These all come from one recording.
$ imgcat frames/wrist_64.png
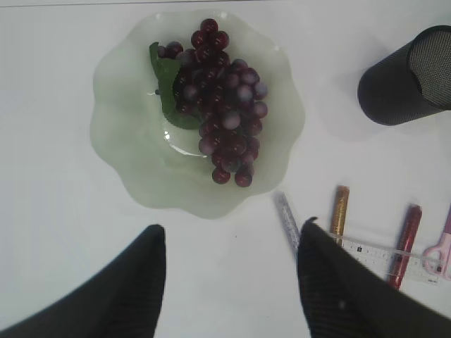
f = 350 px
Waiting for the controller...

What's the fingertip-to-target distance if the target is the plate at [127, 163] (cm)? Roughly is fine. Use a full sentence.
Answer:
The distance separating the plate at [127, 163] from the fingertips is 26 cm.
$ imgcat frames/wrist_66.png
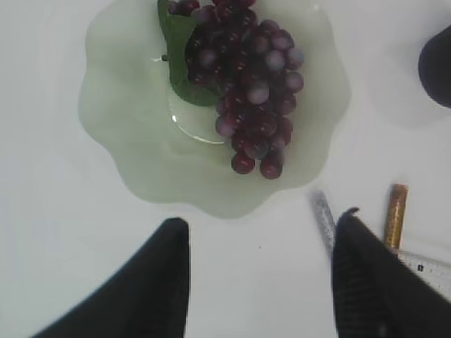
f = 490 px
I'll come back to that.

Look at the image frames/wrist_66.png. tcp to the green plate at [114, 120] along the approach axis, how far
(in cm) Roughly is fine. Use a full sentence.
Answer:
The along-axis distance from the fingertips to the green plate at [114, 120] works out to 27 cm.
